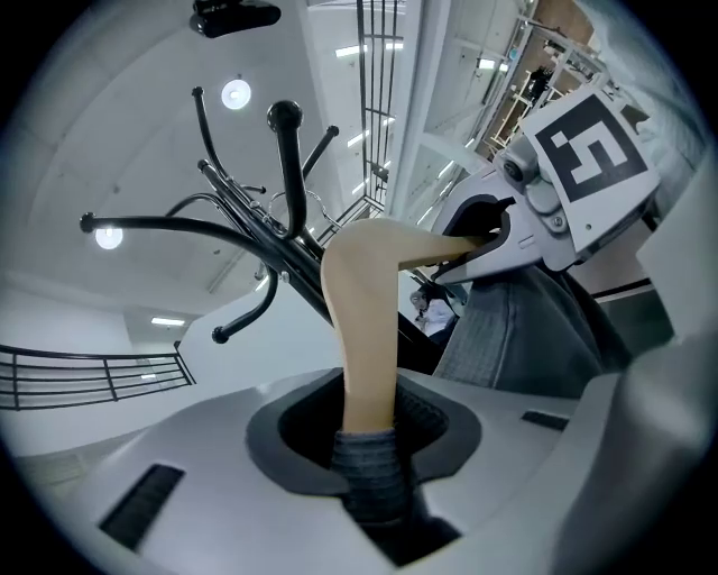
How far does the camera sit from pixel (322, 179)?
Options: 5.31 metres | 9.34 metres | 3.02 metres
5.31 metres
Check whether the distance from the camera to pixel (421, 138) exceeds 1.3 metres.
Options: No | Yes
Yes
Please report the distance between the lens and pixel (209, 210).
Options: 1.91 metres | 3.30 metres | 5.70 metres | 9.84 metres
3.30 metres
So which is further, pixel (432, 317) or pixel (205, 344)?
Options: pixel (432, 317) | pixel (205, 344)
pixel (205, 344)
What distance separates pixel (205, 344) from pixel (432, 317)?
Options: 0.91 metres | 3.53 metres | 1.79 metres
3.53 metres
What depth would a depth sensor at the camera report for pixel (221, 365)?
Options: 1.08 metres | 2.11 metres
2.11 metres
camera to pixel (312, 352) distance pls
Options: 2.16 metres | 3.83 metres | 6.80 metres | 12.06 metres
2.16 metres
